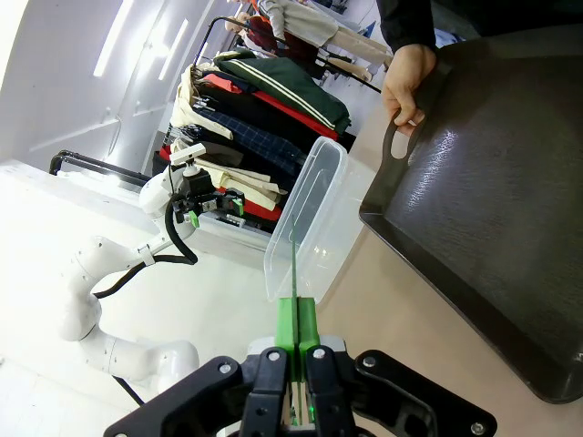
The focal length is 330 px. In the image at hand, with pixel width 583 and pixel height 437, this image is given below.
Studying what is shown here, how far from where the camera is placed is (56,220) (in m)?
1.603

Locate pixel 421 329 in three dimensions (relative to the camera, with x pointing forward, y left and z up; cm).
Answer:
(36.4, -15.6, -12.3)

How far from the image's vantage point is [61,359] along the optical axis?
2.009 m

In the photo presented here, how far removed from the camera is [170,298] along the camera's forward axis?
185.3cm

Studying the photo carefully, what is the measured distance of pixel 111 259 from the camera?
29.27 inches

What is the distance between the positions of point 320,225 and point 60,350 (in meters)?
2.517

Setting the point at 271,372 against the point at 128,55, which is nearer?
the point at 271,372

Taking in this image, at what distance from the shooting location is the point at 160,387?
0.757 meters

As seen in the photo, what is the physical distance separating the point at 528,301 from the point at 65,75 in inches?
113.95

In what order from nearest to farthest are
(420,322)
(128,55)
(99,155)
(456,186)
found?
(456,186) → (420,322) → (128,55) → (99,155)

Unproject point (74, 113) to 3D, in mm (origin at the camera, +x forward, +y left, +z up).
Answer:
(2387, 1960, 1024)

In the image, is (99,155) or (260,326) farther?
(99,155)

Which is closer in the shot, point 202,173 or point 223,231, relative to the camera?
point 202,173

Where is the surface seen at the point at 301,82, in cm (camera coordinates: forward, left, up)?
(153.6, -5.0, 72.1)

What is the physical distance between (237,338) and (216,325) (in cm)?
16.4

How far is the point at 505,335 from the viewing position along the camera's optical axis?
0.207 metres

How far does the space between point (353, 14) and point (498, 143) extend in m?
5.527

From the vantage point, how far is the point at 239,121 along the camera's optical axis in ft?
5.275

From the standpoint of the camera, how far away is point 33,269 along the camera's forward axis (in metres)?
1.693

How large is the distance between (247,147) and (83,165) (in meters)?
1.116

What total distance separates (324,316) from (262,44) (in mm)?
2857

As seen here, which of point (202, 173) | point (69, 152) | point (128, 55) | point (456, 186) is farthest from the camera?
point (128, 55)

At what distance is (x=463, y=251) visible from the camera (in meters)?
0.296
